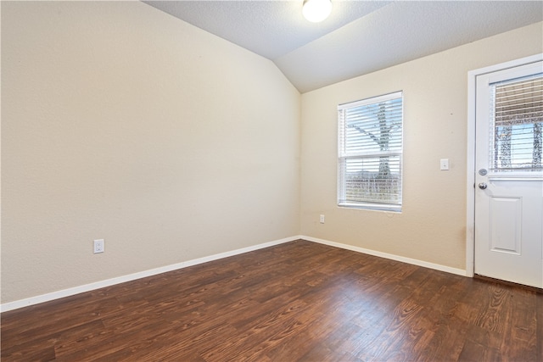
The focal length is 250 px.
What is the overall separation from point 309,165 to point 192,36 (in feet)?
7.42

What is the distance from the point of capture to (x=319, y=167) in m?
3.68

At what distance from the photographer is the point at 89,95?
2.05m

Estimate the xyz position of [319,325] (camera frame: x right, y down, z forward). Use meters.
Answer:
(0.30, 0.92, 1.57)

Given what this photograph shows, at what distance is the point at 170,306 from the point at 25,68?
6.67 ft

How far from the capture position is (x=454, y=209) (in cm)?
249

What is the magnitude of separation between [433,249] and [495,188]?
815mm

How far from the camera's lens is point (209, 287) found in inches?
84.2

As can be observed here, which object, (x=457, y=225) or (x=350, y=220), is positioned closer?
(x=457, y=225)

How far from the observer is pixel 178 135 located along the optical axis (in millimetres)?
2576

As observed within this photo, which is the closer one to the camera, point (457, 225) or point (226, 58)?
point (457, 225)

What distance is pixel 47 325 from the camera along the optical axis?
1586 mm

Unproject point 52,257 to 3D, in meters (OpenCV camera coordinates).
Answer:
(-1.70, 0.59, 1.92)

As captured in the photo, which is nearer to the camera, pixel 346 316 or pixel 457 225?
pixel 346 316

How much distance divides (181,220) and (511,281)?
10.3 ft

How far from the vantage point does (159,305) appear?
1838 mm

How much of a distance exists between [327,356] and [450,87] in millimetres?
2685

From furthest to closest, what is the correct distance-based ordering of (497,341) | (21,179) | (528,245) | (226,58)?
(226,58) > (528,245) > (21,179) > (497,341)

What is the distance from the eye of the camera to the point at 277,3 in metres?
2.32

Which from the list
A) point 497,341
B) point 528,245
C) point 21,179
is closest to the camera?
point 497,341

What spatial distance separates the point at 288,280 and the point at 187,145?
1714mm

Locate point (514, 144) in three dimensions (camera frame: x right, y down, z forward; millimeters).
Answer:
(2160, -324, 2199)

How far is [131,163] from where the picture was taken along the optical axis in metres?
2.28
